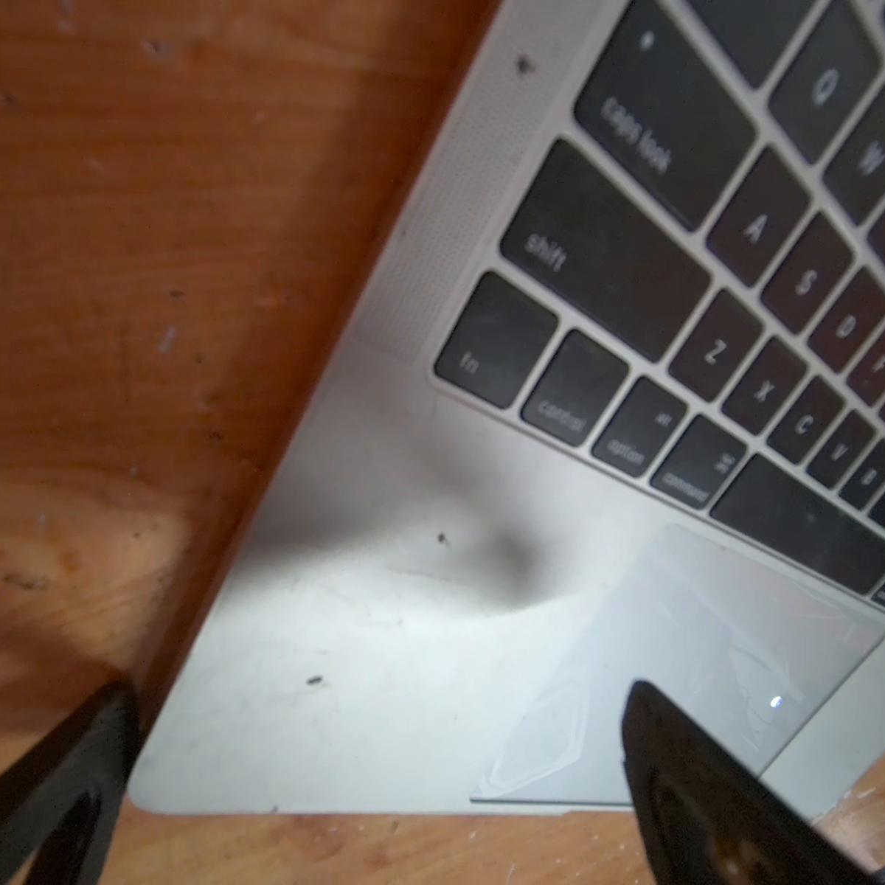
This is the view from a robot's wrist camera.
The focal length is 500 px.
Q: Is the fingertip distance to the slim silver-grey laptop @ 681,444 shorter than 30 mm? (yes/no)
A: no
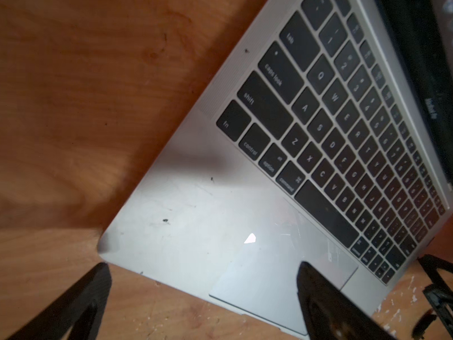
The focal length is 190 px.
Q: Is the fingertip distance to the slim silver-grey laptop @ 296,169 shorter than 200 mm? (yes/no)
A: yes
